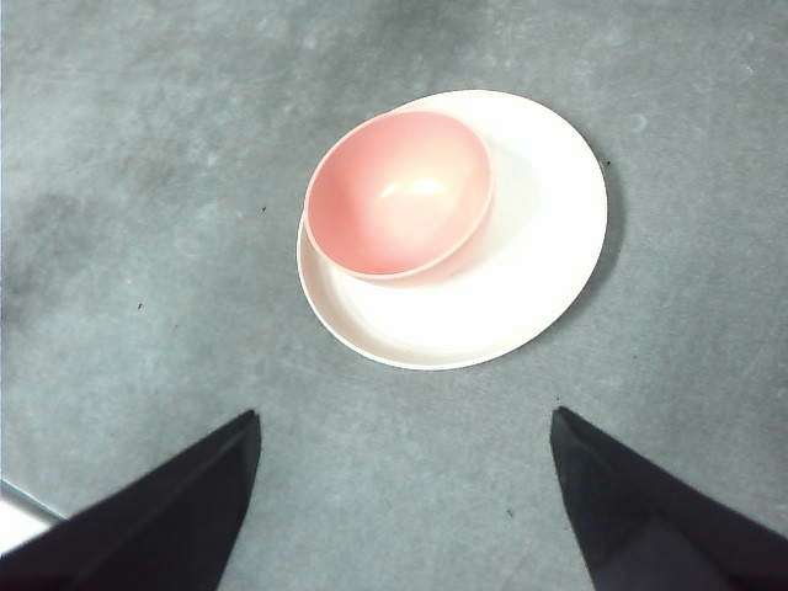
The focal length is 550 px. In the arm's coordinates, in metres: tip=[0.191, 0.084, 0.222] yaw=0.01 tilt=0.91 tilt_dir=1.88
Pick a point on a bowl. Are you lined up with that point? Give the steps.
Bowl: pixel (397, 190)
Where the gripper would land if it went straight down: (537, 522)
Gap right in the picture ≈ -0.073 m
Gap up in the picture ≈ 0.221 m
Picture right, in the arm's axes = (cos(yaw), sin(yaw)) = (cos(0.01), sin(0.01)) = (1.000, 0.010)
Picture up, in the arm's axes = (-sin(yaw), cos(yaw)) = (-0.010, 1.000)
Move = gap right × picture right + gap up × picture up = -0.073 × (1.000, 0.010) + 0.221 × (-0.010, 1.000) = (-0.075, 0.220) m
New position = tip + move = (0.191, 0.084) + (-0.075, 0.220) = (0.116, 0.304) m
Distance to move = √((-0.075)² + 0.220²) = 0.232 m
Lined up (within 0.02 m)? 0.232 ≥ 0.02, so no
